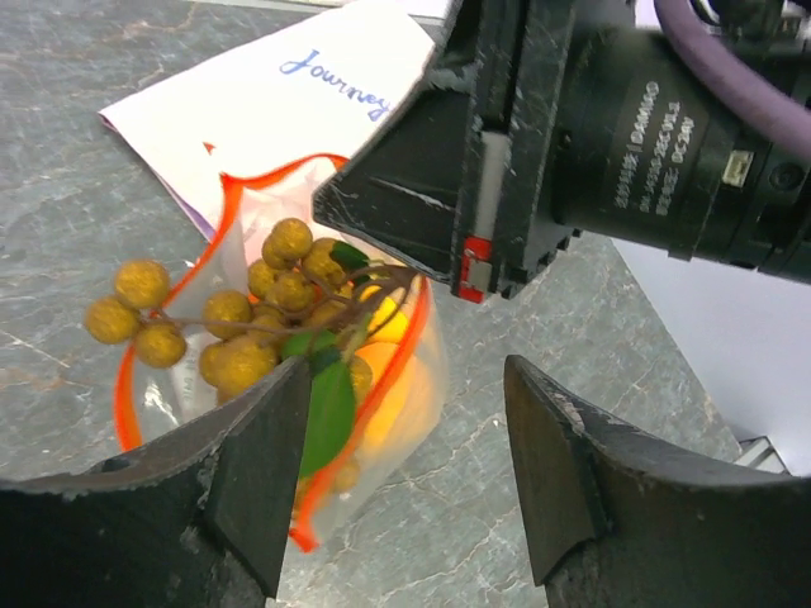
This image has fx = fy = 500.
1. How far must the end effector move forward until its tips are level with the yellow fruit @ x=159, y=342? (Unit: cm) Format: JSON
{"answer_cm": 3.9}
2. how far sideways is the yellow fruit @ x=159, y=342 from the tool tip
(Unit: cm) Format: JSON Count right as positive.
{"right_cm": -10.4}
